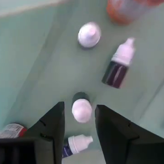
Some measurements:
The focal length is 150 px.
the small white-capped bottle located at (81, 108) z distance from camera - 12 cm.
